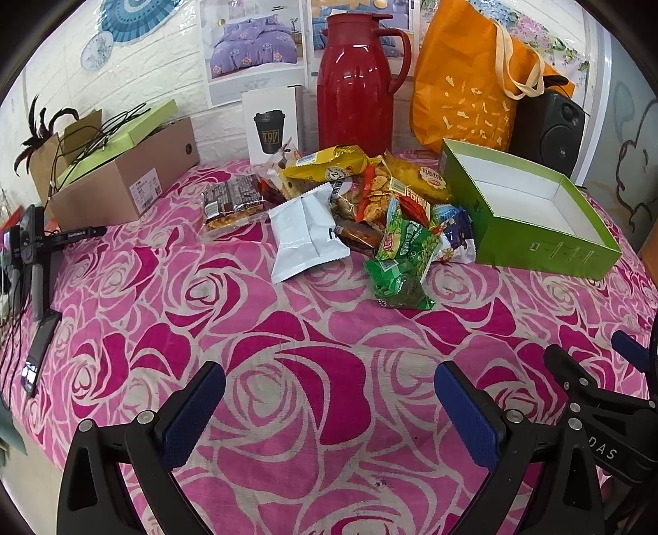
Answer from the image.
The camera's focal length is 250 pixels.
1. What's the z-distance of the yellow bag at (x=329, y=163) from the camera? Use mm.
~235 millimetres
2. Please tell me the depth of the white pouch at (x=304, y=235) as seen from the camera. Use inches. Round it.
~9 inches
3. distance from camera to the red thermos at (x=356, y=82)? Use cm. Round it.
~30 centimetres
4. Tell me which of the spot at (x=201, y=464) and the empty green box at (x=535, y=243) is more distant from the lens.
the empty green box at (x=535, y=243)
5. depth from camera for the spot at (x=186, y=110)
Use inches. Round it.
~15 inches
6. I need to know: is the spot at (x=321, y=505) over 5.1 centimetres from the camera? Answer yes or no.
yes
